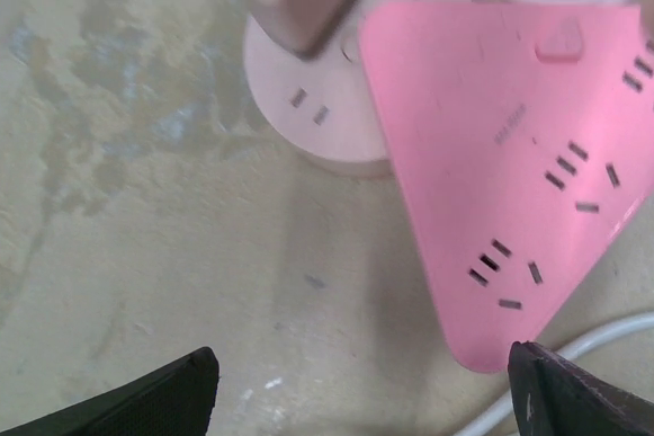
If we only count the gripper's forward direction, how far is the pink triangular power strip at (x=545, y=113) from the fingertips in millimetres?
68 millimeters.

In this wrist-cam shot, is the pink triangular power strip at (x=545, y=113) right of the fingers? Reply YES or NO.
YES.

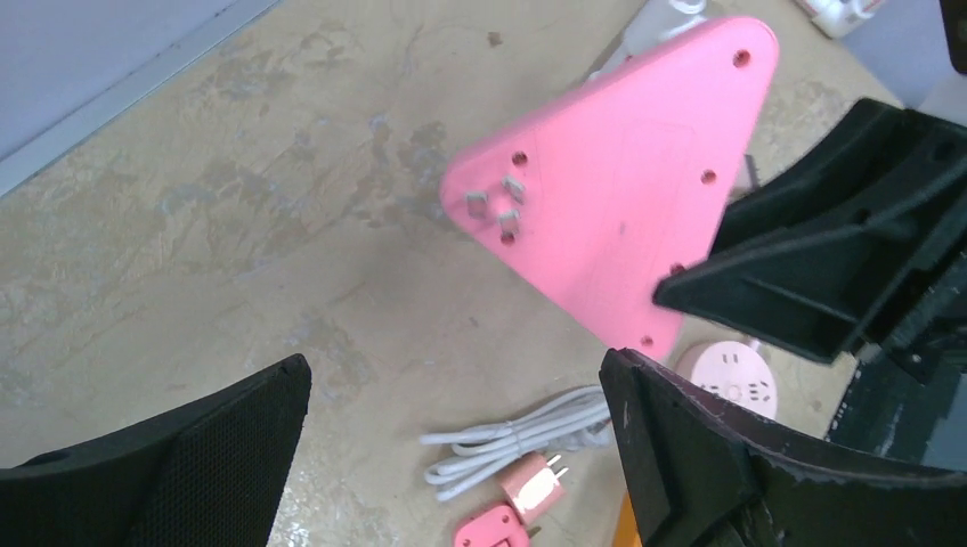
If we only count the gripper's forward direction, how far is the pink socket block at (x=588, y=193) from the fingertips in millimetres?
78 millimeters.

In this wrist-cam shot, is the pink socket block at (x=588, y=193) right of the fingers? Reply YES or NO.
YES.

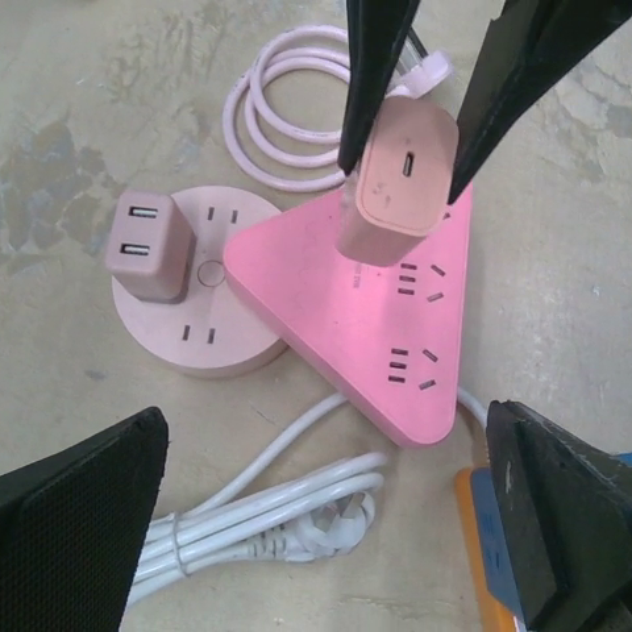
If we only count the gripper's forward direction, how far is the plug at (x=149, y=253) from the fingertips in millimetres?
105 millimeters.

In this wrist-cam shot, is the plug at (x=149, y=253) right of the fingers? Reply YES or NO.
NO.

